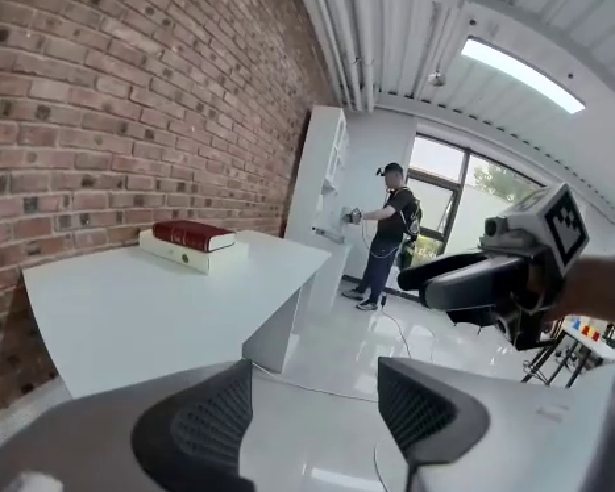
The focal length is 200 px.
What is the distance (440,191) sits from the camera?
9.208 ft

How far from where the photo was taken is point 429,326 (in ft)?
6.518

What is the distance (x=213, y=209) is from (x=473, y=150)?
149.91 inches

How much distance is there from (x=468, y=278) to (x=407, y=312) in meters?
2.597

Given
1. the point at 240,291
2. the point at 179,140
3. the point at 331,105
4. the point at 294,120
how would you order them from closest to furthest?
1. the point at 240,291
2. the point at 179,140
3. the point at 294,120
4. the point at 331,105

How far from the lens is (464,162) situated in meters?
2.596

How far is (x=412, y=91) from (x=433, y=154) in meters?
1.042

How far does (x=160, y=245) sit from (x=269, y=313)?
42.7 cm

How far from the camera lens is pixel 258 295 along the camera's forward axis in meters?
0.489

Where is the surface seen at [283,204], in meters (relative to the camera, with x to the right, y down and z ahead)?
(-0.218, -0.383, 1.809)

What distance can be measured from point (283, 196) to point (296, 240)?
1.344 ft

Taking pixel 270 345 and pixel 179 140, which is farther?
pixel 270 345

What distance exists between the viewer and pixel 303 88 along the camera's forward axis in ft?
4.773

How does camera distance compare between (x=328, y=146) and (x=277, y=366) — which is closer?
(x=277, y=366)

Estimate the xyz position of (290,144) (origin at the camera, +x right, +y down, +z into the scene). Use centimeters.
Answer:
(-14.4, -84.7, 156.1)

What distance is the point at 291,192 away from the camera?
189.6cm

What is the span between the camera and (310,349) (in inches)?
52.66

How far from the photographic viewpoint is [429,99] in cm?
223.8

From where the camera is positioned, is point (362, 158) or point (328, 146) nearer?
point (328, 146)

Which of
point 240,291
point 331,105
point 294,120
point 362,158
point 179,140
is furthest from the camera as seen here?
point 362,158

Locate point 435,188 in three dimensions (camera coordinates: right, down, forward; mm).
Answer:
(2050, -967, 2826)

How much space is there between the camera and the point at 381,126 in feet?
8.715

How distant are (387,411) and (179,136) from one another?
94.8 cm
